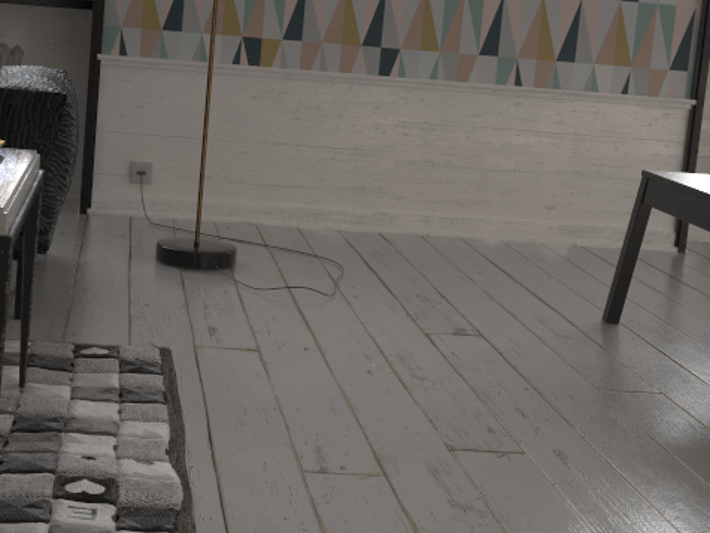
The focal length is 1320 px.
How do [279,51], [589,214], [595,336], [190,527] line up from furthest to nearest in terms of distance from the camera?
[589,214] → [279,51] → [595,336] → [190,527]

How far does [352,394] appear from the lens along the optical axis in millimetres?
2962

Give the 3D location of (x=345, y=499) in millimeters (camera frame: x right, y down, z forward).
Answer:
(-19, 403, 2342)

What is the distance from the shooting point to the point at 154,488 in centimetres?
222

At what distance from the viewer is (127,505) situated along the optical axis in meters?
2.15

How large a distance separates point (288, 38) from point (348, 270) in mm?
1066

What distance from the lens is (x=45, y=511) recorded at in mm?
2075

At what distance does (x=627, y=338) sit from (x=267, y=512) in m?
1.78

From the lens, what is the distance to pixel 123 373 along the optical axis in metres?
2.86

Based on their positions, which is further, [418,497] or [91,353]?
[91,353]

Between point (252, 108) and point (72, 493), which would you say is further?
point (252, 108)

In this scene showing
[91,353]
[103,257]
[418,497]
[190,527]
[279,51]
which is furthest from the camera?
[279,51]

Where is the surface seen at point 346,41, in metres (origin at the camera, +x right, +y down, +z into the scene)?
(-0.03, -0.84, 4.92)

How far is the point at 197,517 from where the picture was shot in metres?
2.19

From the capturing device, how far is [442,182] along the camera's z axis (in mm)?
5096

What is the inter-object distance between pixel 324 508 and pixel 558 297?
2.05 metres

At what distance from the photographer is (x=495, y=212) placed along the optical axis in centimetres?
516

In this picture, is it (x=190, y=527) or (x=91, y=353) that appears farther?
(x=91, y=353)

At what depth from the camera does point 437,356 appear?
337 cm

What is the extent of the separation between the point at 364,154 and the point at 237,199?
0.51m

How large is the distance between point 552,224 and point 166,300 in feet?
6.66

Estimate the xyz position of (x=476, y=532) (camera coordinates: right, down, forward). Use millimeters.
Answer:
(200, 440, 2265)

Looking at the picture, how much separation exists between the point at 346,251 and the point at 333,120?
24.1 inches
